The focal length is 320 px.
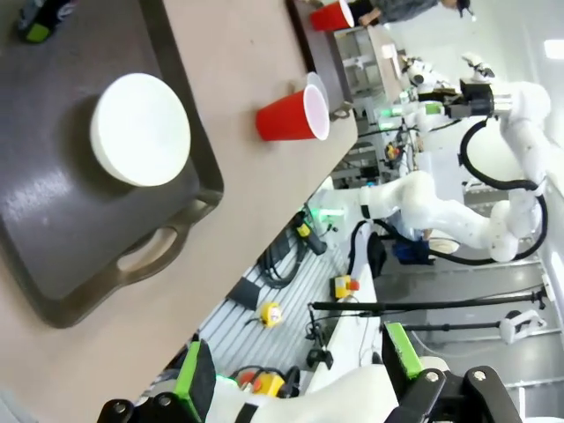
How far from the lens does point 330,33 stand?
3.259 feet

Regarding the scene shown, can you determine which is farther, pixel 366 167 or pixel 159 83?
pixel 366 167

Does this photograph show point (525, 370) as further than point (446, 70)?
No

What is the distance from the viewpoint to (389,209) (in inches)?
40.03

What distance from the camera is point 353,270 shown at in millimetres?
1349

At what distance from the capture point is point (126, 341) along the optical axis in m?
0.293

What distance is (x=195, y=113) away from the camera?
384 millimetres

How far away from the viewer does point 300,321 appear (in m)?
0.947

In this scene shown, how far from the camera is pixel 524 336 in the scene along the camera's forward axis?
3.629 ft

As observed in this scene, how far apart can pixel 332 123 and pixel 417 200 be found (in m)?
0.343

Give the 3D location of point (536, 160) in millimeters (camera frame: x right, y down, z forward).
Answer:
(577, -126, 554)

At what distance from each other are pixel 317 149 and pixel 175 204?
0.498 metres

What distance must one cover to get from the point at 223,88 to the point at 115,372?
0.425 metres

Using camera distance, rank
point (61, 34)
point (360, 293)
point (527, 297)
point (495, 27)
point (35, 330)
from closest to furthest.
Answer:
point (35, 330)
point (61, 34)
point (527, 297)
point (360, 293)
point (495, 27)

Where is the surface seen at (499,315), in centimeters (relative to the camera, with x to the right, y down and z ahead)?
(252.9, 114.8, 299.1)

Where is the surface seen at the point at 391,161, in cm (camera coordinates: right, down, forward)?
(93.4, -46.4, 258.4)

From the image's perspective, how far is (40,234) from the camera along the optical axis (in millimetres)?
224

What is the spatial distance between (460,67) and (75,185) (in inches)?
195.81

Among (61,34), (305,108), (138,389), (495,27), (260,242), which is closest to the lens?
(61,34)

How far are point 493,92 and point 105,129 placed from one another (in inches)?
28.89

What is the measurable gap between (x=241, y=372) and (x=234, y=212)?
39.9 cm

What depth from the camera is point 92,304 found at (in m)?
0.243

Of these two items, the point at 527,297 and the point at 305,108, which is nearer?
the point at 305,108
